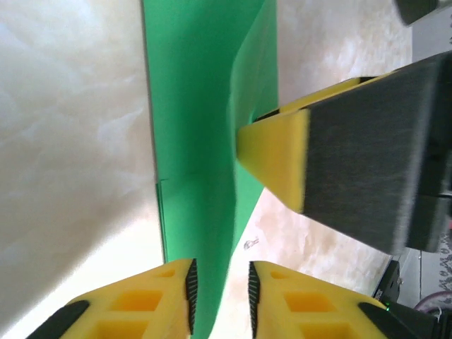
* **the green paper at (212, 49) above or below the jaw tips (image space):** above
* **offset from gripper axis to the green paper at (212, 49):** left: 0.6 centimeters, up: 6.6 centimeters
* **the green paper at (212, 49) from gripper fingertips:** 10.4 centimeters
